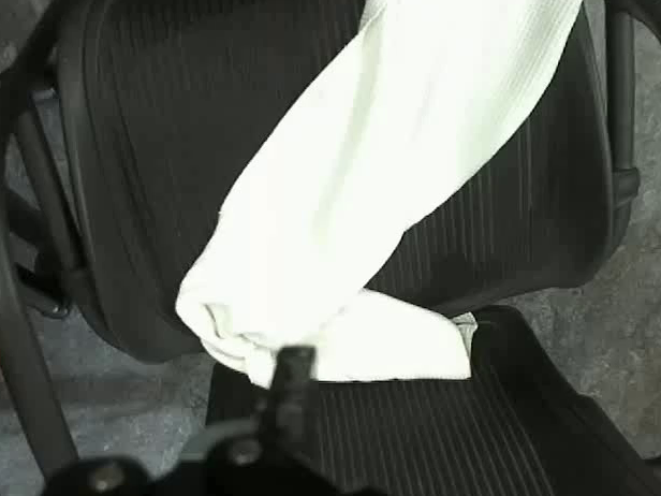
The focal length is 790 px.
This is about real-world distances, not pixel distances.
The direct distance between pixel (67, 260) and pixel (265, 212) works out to 8 in.
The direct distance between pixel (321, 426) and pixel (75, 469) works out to 28 in.
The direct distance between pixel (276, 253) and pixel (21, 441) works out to 33 in.
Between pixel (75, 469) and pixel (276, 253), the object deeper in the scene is pixel (276, 253).
